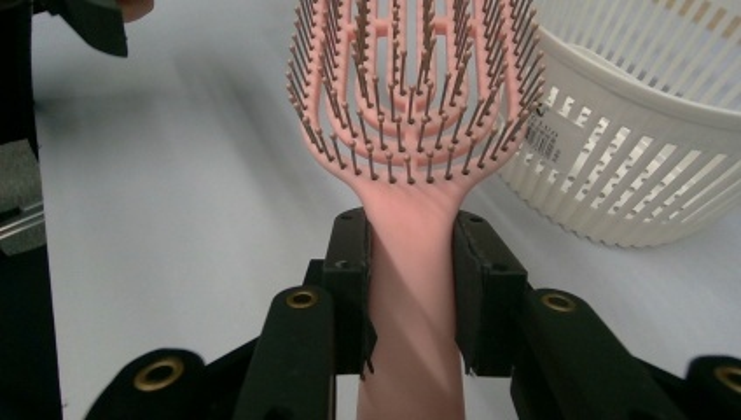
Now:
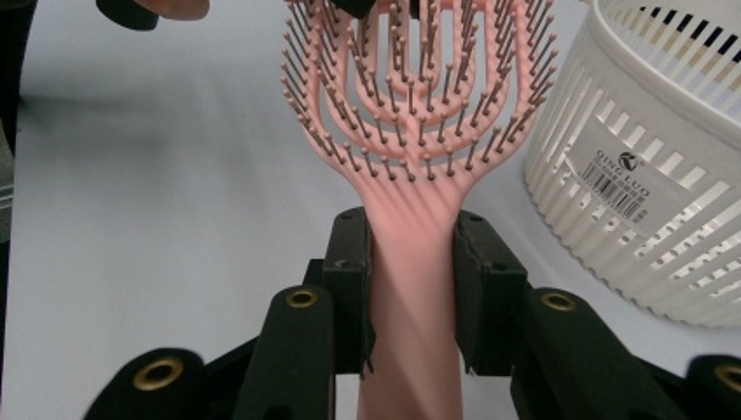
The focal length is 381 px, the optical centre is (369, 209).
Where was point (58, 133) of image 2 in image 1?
[73, 140]
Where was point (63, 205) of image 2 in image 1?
[85, 201]
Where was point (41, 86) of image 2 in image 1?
[54, 99]
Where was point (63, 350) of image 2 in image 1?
[99, 320]
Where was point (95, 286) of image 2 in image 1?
[118, 266]
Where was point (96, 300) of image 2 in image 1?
[120, 277]
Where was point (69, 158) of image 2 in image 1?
[84, 160]
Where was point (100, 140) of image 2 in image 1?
[109, 141]
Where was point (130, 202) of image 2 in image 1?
[139, 192]
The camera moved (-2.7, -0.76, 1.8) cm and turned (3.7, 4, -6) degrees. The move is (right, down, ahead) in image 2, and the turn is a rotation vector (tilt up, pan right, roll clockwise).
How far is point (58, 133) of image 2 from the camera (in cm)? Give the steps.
In image 1: (73, 140)
Lens distortion: small
With the camera's turn undone = (73, 140) rotated by (-3.7, -4, 6) degrees = (40, 129)
Parallax in x = 40 − 58 = -18 px
Pixels from centre = 40 − 369 = -329 px
Depth = (focal length × move right − pixels from centre × move ahead) / parallax = (381 × (-2.7) − (-329) × 1.8) / (-18) = (-1028.7 − (-592.2)) / (-18) = -436.5 / (-18) = 24.2 cm
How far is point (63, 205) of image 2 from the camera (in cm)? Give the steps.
In image 1: (85, 201)
Lens distortion: small
With the camera's turn undone = (85, 201) rotated by (-3.7, -4, 6) degrees = (43, 193)
Parallax in x = 43 − 63 = -20 px
Pixels from centre = 43 − 369 = -326 px
Depth = (focal length × move right − pixels from centre × move ahead) / parallax = (381 × (-2.7) − (-326) × 1.8) / (-20) = (-1028.7 − (-586.8)) / (-20) = -441.9 / (-20) = 22.1 cm
